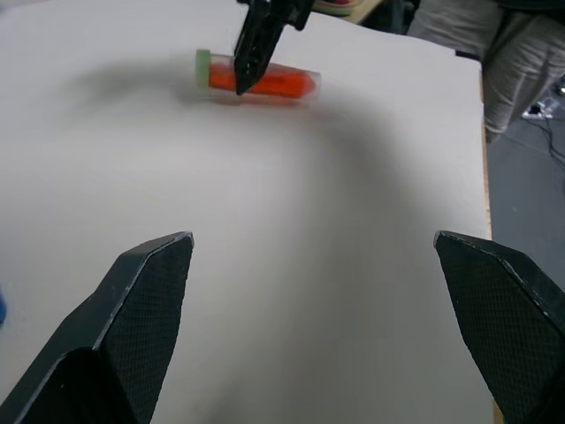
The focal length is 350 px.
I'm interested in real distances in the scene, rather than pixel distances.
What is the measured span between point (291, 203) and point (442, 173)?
0.454 ft

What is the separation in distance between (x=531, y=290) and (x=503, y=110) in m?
1.056

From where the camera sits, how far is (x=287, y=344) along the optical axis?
0.538ft

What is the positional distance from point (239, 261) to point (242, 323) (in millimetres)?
38

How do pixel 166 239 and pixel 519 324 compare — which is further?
pixel 166 239

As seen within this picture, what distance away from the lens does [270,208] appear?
23.3 centimetres

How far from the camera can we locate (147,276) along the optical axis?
7.1 cm

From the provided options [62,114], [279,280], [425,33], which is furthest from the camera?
[425,33]

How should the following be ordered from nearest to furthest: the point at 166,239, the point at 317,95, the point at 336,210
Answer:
the point at 166,239
the point at 336,210
the point at 317,95

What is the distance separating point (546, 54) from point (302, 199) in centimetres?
93.7

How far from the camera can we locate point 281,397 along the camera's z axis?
0.146 m

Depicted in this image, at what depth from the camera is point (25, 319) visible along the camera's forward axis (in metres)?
0.160

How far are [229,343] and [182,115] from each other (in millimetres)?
209

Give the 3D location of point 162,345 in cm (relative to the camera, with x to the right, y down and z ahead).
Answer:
(-2.6, 2.9, 7.6)

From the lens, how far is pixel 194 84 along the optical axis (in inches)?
13.56

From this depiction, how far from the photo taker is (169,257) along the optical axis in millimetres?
84

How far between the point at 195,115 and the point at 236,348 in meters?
0.212

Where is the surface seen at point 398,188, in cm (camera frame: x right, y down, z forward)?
(8.8, -1.8, 26.6)

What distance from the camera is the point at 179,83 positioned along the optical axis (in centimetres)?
34.2

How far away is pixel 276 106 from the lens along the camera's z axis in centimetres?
33.2

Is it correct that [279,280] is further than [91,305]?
Yes

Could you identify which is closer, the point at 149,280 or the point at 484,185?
the point at 149,280

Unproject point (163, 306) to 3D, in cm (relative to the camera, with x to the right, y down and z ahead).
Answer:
(-2.7, 2.1, 7.8)
